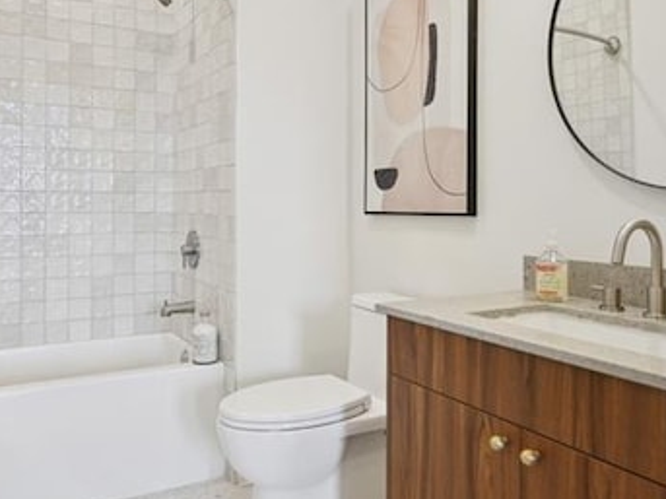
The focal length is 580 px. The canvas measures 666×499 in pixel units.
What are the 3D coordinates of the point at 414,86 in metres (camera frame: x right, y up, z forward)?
(0.30, 0.60, 2.12)

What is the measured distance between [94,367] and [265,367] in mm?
918

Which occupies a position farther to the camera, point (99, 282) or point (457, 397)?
point (99, 282)

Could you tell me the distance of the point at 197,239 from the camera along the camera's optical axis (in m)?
2.64

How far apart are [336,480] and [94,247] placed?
164cm

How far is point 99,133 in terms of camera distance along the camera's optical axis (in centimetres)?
277

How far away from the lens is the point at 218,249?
2.45 meters

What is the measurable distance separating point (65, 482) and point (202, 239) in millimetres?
1062

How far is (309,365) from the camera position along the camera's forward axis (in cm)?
250

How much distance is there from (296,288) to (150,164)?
3.52 feet

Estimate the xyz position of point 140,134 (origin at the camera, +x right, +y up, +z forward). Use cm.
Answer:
(-96, 58, 287)

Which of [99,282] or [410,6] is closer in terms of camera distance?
[410,6]

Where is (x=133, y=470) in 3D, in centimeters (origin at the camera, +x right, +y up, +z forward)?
(-74, -81, 221)

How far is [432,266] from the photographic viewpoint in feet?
6.93

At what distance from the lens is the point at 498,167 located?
1.84 metres

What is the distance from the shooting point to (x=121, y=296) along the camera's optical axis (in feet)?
9.41

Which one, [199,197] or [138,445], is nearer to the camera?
[138,445]

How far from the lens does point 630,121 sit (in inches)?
56.8

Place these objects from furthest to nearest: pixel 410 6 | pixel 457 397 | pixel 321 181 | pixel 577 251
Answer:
pixel 321 181 → pixel 410 6 → pixel 577 251 → pixel 457 397

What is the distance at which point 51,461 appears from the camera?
2079 millimetres

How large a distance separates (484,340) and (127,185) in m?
2.20

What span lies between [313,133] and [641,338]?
1566 millimetres

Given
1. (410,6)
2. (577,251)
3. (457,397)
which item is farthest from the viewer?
(410,6)
